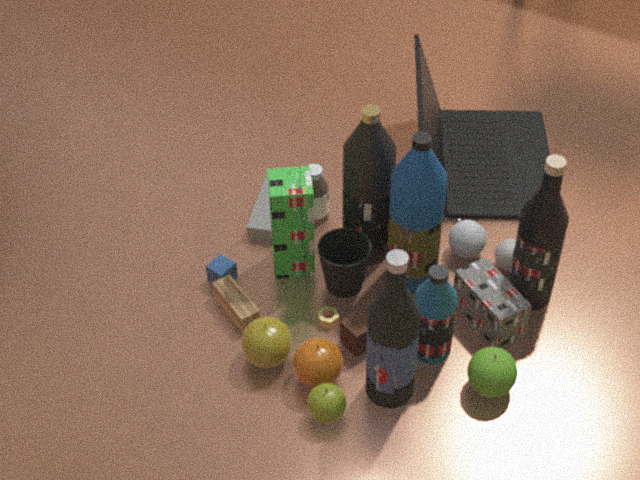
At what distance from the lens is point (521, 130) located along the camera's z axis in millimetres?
1957

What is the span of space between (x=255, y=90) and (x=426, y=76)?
403 mm

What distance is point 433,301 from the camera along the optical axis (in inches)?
57.77

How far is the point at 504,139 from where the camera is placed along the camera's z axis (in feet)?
6.359

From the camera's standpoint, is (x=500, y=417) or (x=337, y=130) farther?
(x=337, y=130)

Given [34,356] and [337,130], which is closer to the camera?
[34,356]

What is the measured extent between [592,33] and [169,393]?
4.306 ft

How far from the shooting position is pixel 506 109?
2025 millimetres

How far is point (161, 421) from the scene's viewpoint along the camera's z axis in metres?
1.494

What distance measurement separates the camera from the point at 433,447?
1455mm

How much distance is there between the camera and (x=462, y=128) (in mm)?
1963

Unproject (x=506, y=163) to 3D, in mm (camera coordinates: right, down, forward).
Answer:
(363, -149, 1886)

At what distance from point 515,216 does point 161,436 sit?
759mm

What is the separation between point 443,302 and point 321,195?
0.375 meters

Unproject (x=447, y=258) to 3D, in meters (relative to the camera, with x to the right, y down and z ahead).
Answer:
(0.227, 0.033, 1.728)

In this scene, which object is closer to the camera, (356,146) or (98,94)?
(356,146)

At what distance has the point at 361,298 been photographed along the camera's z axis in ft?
5.461
